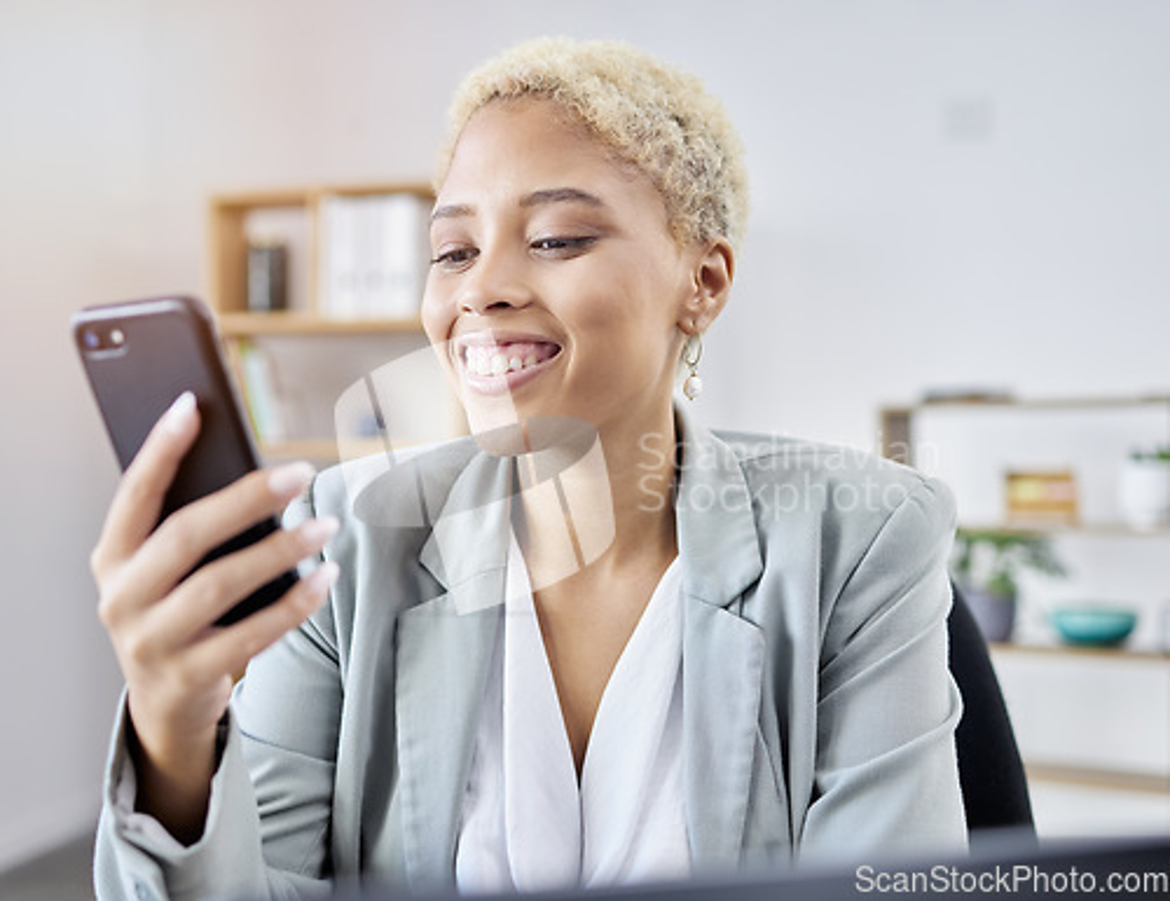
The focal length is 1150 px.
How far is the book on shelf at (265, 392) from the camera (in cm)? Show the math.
Edges: (247, 340), (274, 443)
Actual size: about 31.5 cm
Size in the image = sqrt((274 - 247)^2 + (443 - 340)^2) = 106 px
Distance = focal length * actual size / size in the image = 1150 * 31.5 / 106 = 341.7 cm
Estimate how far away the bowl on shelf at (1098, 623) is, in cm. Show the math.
Edges: (1049, 622), (1136, 626)
Actual size: about 23.1 cm
Size in the image = sqrt((1136 - 1049)^2 + (626 - 622)^2) = 87 px
Distance = focal length * actual size / size in the image = 1150 * 23.1 / 87 = 305.3 cm
